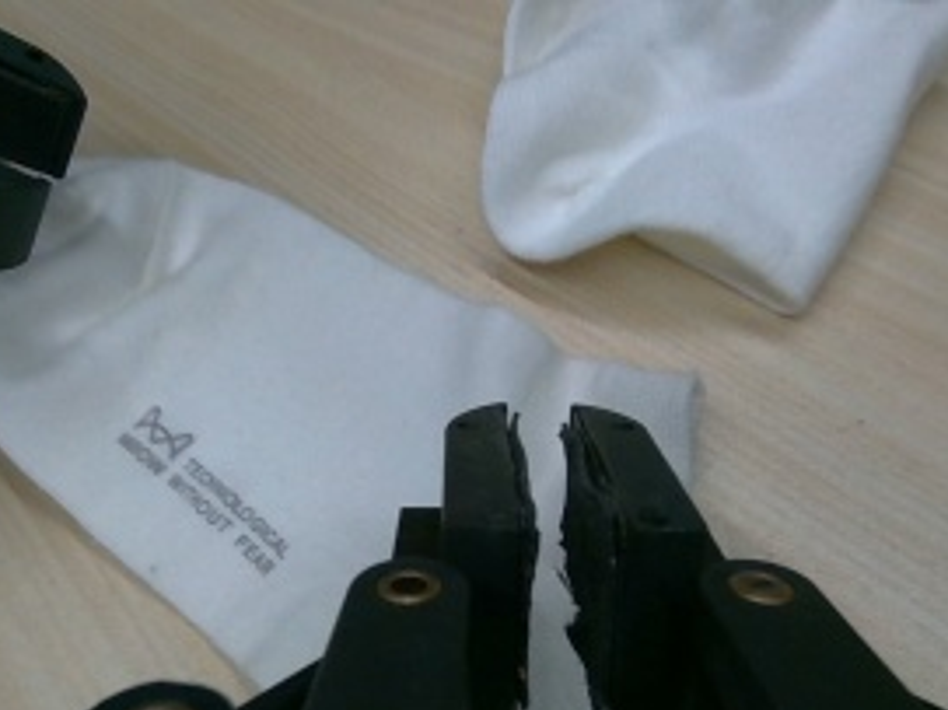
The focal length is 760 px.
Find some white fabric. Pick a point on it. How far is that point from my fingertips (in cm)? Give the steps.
Where the fingertips would meet: at (531, 463), depth ≈ 11.2 cm
White fabric: at (697, 120), depth ≈ 16.0 cm
Forward = object depth − fingertip depth = 16.0 − 11.2 = 4.8 cm
Right of the fingertips ≈ 3.9 cm
Down from the fingertips ≈ -7.0 cm
Straight-line distance = √(forward² + right² + down²) = √(4.8² + 3.9² + (-7.0)²) = 9.3 cm
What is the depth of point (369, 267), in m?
0.17
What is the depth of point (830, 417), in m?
0.14
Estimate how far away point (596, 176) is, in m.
0.16
